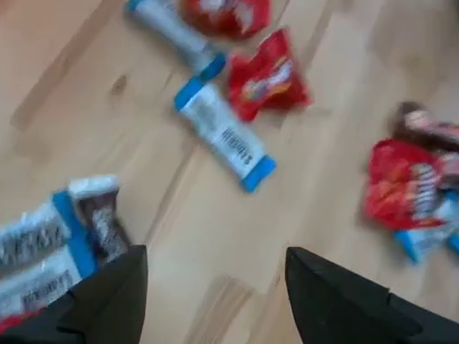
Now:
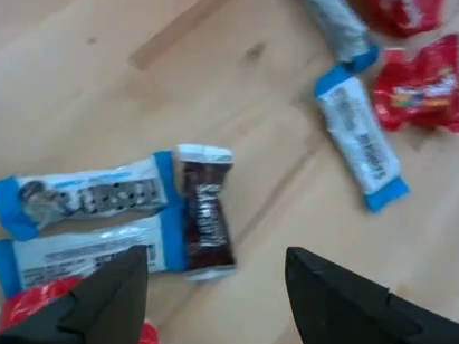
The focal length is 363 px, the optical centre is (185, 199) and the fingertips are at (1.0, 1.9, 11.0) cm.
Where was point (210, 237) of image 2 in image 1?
[114, 250]
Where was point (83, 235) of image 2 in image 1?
[5, 282]
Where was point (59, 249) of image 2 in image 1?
out of view
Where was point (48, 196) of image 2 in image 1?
out of view
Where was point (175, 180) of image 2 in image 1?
[75, 212]
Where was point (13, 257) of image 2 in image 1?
out of view
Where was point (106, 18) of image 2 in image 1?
out of view
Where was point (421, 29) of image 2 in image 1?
[255, 30]
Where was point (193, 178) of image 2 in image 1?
[88, 207]
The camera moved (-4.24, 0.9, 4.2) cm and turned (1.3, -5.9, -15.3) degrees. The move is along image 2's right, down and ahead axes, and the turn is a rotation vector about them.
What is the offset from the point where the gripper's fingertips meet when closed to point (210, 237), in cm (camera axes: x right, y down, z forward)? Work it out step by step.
Match in image 1: (114, 250)
Lens distortion: small
Without the rotation = (114, 250) rotated by (-1.3, 5.9, 15.3) degrees = (140, 242)
Disparity in x = 140 - 210 = -70 px
Pixels from centre = 140 - 185 = -45 px
Depth = (focal length * move right - pixels from centre * move ahead) / disparity = (363 * (-4.24) - (-45) * 4.2) / (-70) = (-1539.12 - (-189)) / (-70) = -1350.12 / (-70) = 19.3 cm
Right of the camera = (x - centre x) * depth / focal length = (210 - 185) * 19.3 / 363 = 1.3 cm
Down from the camera = (y - centre y) * depth / focal length = (237 - 199) * 19.3 / 363 = 2.0 cm
Offset = (right, down, depth) - fingertips = (1.3, 2.0, 19.3) - (1.0, 1.9, 11.0) = (0.3, 0.1, 8.3) cm
If I closed now, would that point be between the fingertips? no
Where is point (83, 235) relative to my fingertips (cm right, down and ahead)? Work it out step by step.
Match in image 1: (5, 282)
Lens distortion: small
Without the rotation = (5, 282) rotated by (-1.3, 5.9, 15.3) degrees = (33, 243)
Disparity in x = 33 - 83 = -50 px
Pixels from centre = 33 - 185 = -152 px
Depth = (focal length * move right - pixels from centre * move ahead) / disparity = (363 * (-4.24) - (-152) * 4.2) / (-50) = (-1539.12 - (-638.4)) / (-50) = -900.72 / (-50) = 18.0 cm
Right of the camera = (x - centre x) * depth / focal length = (83 - 185) * 18.0 / 363 = -5.1 cm
Down from the camera = (y - centre y) * depth / focal length = (235 - 199) * 18.0 / 363 = 1.8 cm
Offset = (right, down, depth) - fingertips = (-5.1, 1.8, 18.0) - (1.0, 1.9, 11.0) = (-6.1, -0.1, 7.0) cm
If I closed now, would that point be between the fingertips? no
